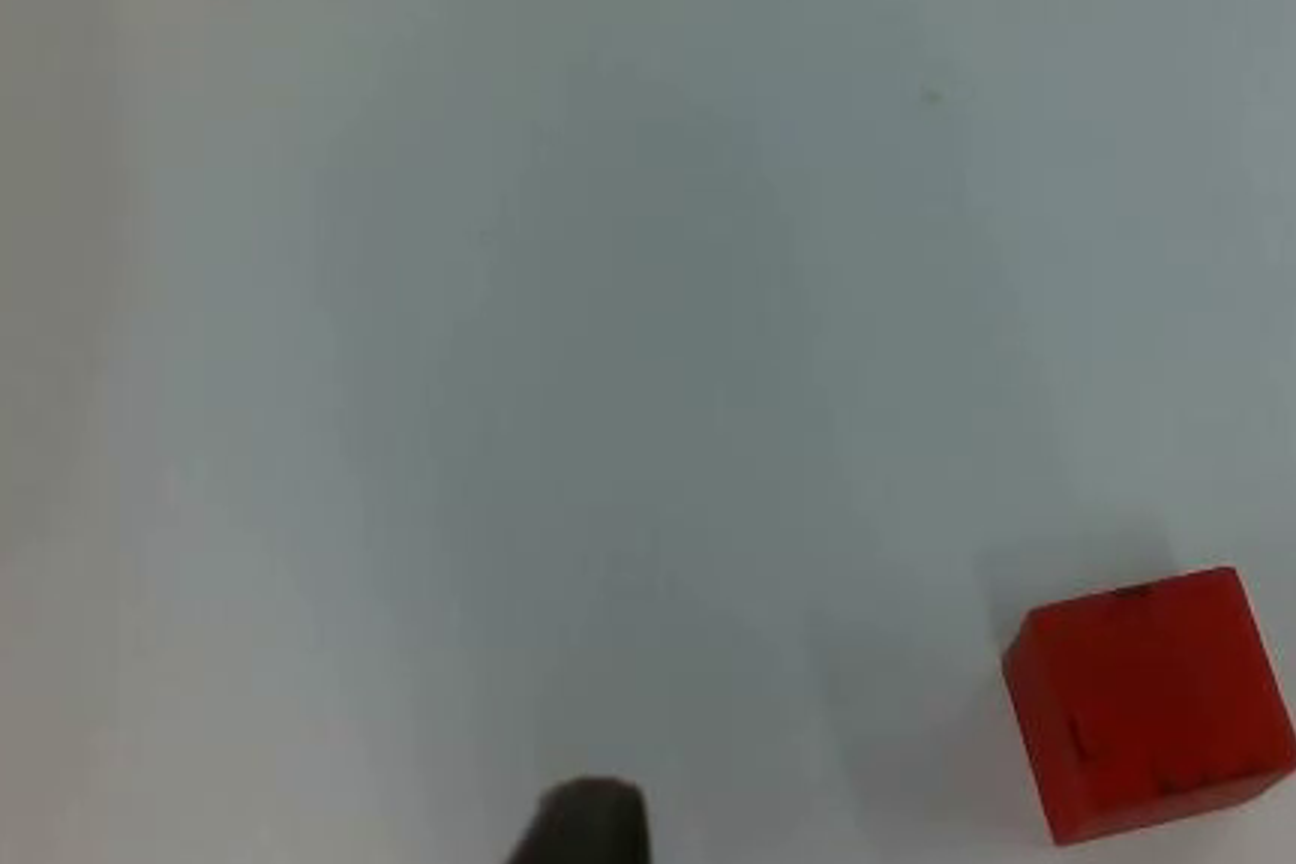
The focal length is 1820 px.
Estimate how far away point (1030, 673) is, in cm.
43.9
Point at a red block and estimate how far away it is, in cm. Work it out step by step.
Position in the image: (1153, 706)
Endpoints: (1024, 737), (1269, 667)
Size in the image = sqrt((1269 - 1024)**2 + (737 - 667)**2) = 255 px
Actual size ~ 6.1 cm
Depth = focal length * actual size / size in the image = 1820 * 6.1 / 255 = 43.5 cm
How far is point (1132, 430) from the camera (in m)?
0.493
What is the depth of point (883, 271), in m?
0.513
